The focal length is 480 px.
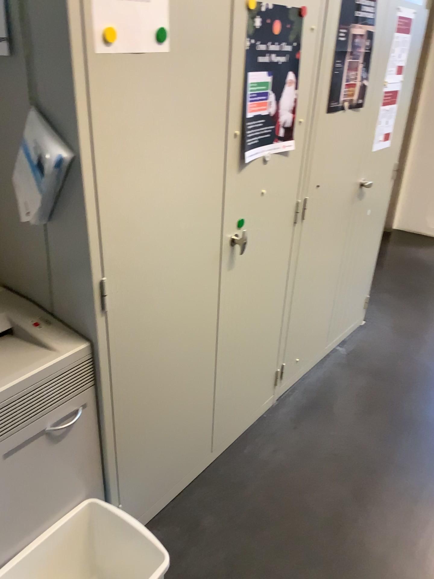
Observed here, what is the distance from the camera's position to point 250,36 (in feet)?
4.31

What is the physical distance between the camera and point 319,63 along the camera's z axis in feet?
5.55

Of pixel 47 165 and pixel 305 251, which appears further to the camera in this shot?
pixel 305 251

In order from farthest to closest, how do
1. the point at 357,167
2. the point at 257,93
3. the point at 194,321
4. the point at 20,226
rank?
the point at 357,167, the point at 194,321, the point at 257,93, the point at 20,226

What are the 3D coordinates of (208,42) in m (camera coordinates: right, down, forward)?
(-0.02, -0.60, 1.20)

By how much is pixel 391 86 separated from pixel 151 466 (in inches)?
79.4

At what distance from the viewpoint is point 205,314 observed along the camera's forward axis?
1.60 m

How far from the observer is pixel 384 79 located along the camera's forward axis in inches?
82.0

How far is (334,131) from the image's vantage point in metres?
1.96

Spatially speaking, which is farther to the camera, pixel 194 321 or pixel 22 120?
pixel 194 321

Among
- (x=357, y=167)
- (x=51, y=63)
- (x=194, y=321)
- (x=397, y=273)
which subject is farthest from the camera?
(x=397, y=273)

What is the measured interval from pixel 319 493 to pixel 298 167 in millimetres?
1233

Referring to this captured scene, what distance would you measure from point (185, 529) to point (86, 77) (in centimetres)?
147

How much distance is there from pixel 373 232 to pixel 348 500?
1.38 metres

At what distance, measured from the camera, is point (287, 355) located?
2.26 meters

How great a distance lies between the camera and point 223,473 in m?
1.90

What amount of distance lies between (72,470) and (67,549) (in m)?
0.25

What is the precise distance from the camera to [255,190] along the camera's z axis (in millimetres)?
1585

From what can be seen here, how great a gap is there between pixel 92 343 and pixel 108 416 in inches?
9.5

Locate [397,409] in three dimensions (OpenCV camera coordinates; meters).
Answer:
(0.86, 0.60, 2.29)

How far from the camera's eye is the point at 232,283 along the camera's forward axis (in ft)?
5.49

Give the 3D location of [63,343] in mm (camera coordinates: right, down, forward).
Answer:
(-389, 154, 1224)

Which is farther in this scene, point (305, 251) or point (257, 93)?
point (305, 251)
